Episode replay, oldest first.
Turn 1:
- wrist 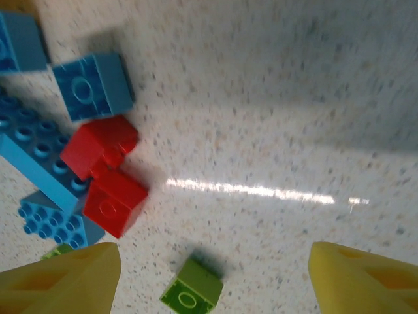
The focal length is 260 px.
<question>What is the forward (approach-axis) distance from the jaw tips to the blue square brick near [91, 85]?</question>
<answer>2.7 inches.</answer>
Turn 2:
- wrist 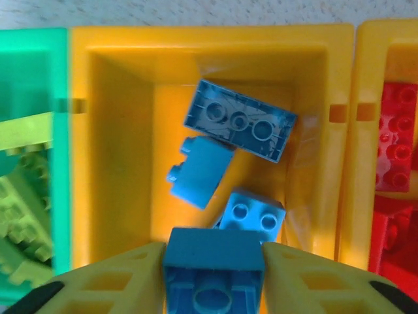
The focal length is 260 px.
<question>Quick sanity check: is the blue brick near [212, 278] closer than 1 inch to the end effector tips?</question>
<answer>yep</answer>
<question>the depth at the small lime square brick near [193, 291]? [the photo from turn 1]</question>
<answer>6.6 inches.</answer>
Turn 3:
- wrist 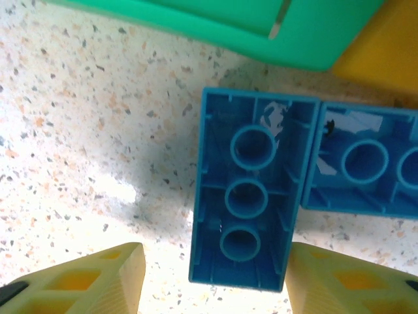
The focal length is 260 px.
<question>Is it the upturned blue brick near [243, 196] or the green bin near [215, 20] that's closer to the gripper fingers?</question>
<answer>Should be the upturned blue brick.</answer>
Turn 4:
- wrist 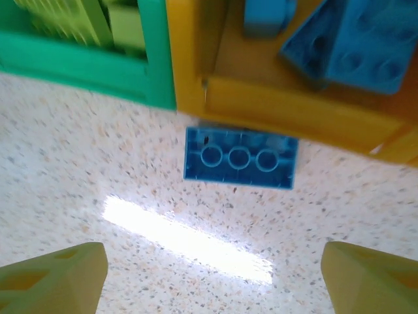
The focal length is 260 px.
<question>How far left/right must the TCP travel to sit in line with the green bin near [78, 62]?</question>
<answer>Estimate: 2.8 inches left.</answer>
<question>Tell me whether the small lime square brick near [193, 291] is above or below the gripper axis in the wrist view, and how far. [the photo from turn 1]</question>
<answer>Go 3.1 inches down.</answer>
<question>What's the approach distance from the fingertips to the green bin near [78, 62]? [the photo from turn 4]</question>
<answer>About 2.8 inches along the axis.</answer>
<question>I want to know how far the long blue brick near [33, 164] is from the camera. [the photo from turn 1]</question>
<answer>About 6.3 inches.</answer>
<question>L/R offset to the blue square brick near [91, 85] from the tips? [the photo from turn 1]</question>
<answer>2.5 inches left.</answer>
